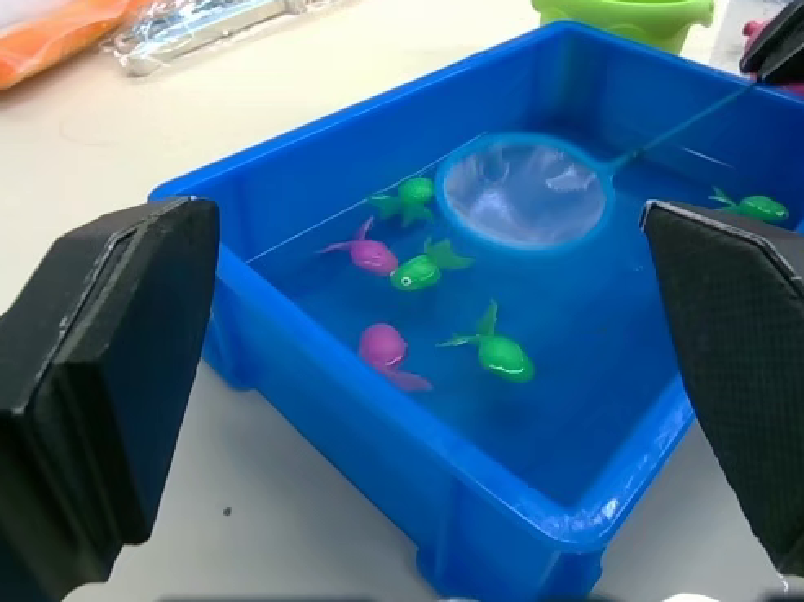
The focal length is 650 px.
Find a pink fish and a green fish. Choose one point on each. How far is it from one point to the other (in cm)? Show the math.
Pink fish: at (382, 346), depth ≈ 24.6 cm
Green fish: at (415, 196), depth ≈ 30.8 cm
Difference across the image ≈ 6.4 cm
Depth difference = 30.8 - 24.6 = 6.2 cm
Distance = √(difference across the image² + depth difference²) = √(6.4² + 6.2²) = 8.9 cm
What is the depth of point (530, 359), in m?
0.24
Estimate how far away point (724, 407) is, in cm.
7.7
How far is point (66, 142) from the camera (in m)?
0.42
